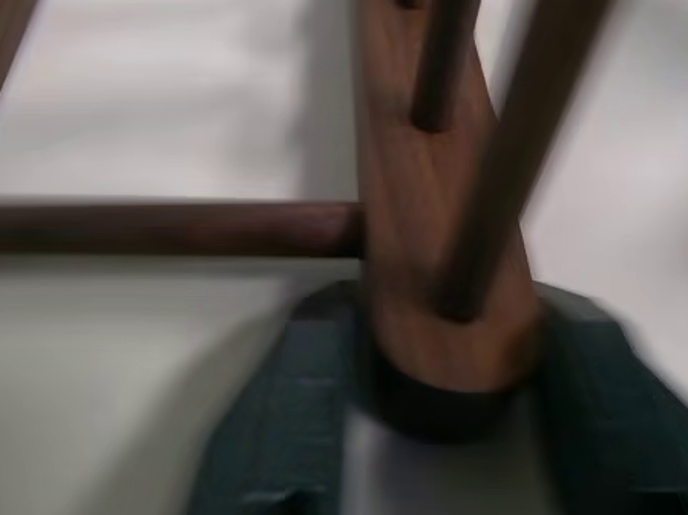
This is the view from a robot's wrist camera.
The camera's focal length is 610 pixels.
The point at x=523, y=405 lies at roughly four inches from the camera.
Between the point at x=678, y=290 and the point at x=267, y=514, the greater distance from the camera belongs to the point at x=678, y=290.
Comparing how far the point at x=13, y=183 and the point at x=117, y=423 are from the camera, the nearer is the point at x=117, y=423.
